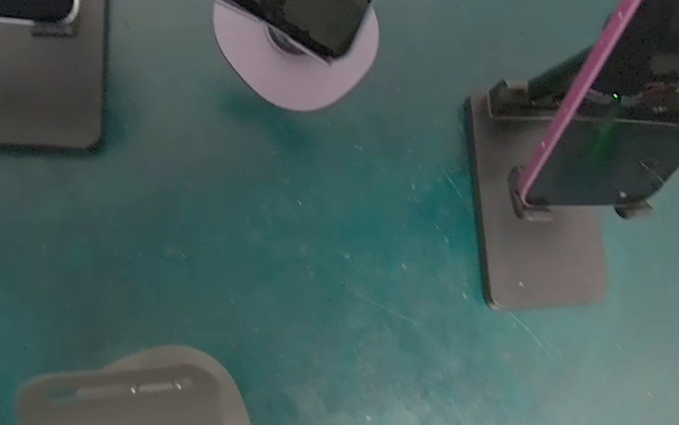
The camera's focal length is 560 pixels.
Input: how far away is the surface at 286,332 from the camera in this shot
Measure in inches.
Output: Roughly 10.8 in from the viewpoint.
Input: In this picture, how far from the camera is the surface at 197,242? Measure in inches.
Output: Depth: 10.9 in.
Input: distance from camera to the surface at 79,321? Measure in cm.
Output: It's 25.8 cm away.
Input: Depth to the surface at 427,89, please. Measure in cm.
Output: Its depth is about 32.1 cm.
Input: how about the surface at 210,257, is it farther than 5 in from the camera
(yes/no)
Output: Yes
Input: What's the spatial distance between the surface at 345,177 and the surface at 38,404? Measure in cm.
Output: 18.3 cm or so.
